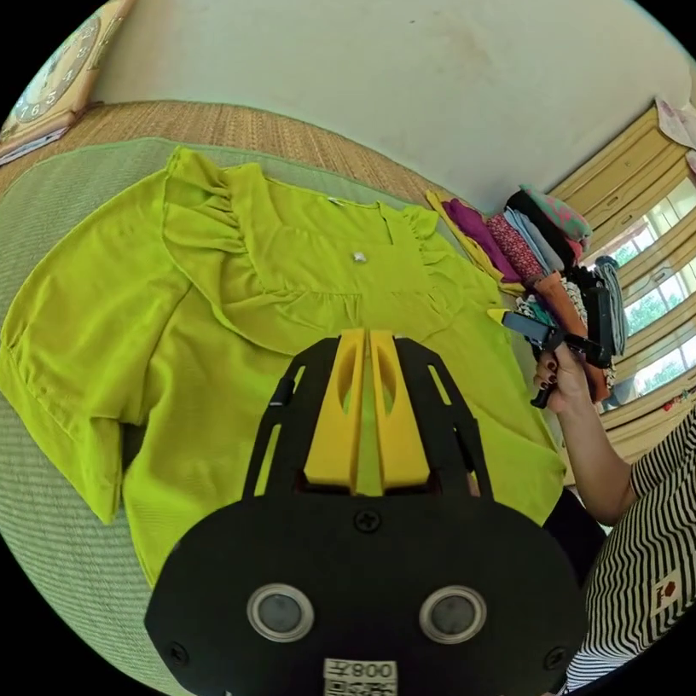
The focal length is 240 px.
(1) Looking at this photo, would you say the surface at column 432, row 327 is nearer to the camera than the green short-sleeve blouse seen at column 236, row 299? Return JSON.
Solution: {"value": false}
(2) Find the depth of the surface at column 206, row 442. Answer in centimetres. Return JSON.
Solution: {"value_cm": 14.0}
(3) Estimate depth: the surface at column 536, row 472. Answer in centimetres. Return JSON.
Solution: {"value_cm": 29.8}
